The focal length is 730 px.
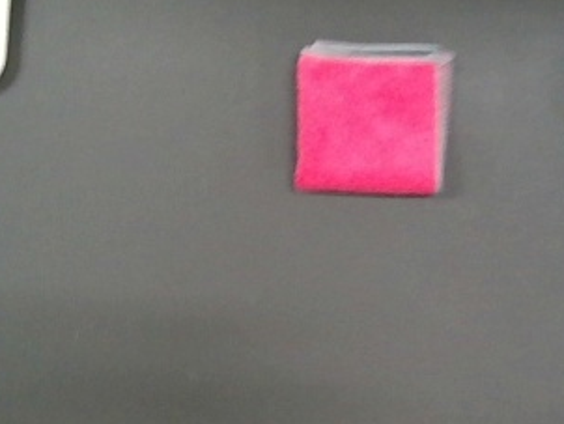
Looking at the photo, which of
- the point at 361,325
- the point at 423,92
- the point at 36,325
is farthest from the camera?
the point at 36,325

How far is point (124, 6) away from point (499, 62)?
0.318m

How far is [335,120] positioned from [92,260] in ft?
0.822

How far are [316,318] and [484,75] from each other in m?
0.252

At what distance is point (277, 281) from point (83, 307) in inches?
7.06

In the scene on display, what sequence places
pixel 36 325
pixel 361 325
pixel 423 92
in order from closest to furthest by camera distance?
pixel 423 92, pixel 361 325, pixel 36 325

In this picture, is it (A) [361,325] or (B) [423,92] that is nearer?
(B) [423,92]

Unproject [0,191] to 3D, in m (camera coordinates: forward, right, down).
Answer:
(0.664, -0.248, -0.017)

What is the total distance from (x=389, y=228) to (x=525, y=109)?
0.151 m

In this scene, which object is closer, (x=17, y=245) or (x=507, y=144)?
(x=507, y=144)

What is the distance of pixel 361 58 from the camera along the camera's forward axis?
597 millimetres

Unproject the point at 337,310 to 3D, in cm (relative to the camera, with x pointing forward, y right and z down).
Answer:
(63.1, 4.9, 8.7)

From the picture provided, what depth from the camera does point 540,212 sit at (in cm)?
59.8

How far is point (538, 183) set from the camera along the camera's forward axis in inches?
23.46

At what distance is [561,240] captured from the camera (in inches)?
23.53

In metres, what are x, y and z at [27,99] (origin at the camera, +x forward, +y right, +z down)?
(0.653, -0.220, -0.097)

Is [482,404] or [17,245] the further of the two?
[17,245]

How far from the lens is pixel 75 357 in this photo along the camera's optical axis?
67.0 centimetres

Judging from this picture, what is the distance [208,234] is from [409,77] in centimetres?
21.8

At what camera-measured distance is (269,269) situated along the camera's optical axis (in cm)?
63.6

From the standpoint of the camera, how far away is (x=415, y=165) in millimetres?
593

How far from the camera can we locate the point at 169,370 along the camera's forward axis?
659 millimetres

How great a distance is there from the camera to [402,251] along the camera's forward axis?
0.618 meters
